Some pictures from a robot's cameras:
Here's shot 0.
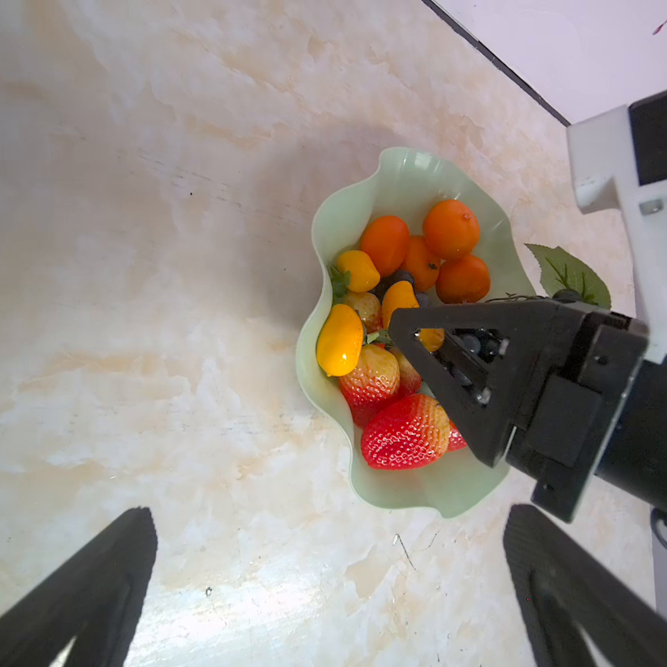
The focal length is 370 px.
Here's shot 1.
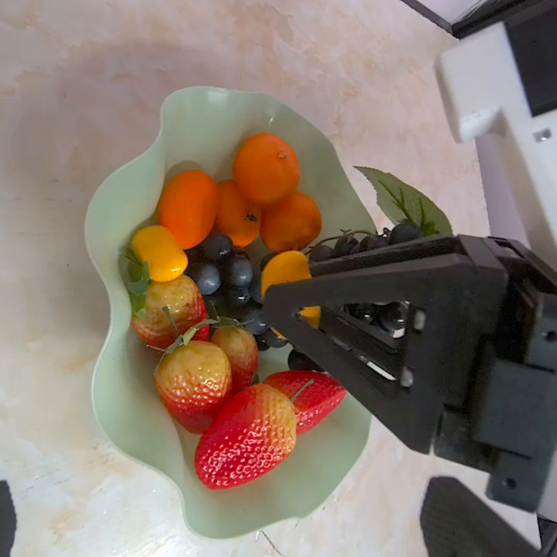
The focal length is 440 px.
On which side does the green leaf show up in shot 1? Right
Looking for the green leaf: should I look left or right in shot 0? Right
